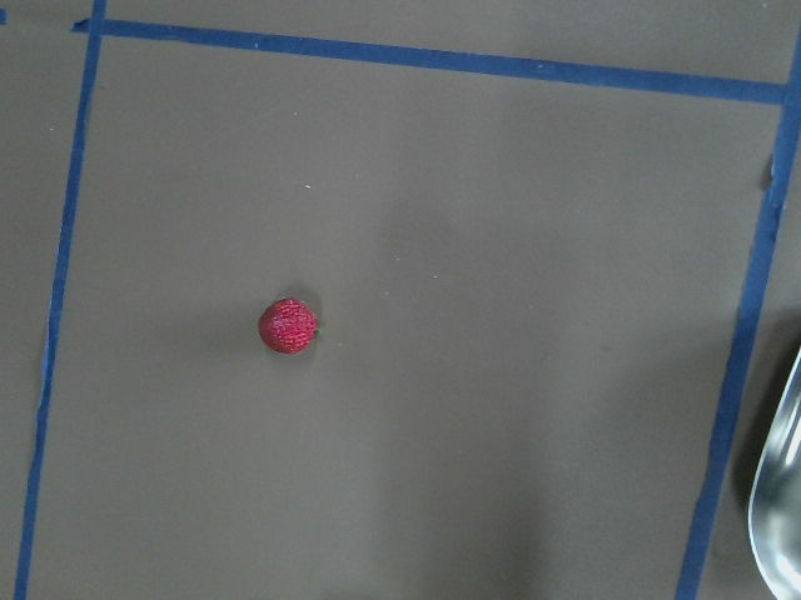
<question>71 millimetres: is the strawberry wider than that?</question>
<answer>no</answer>
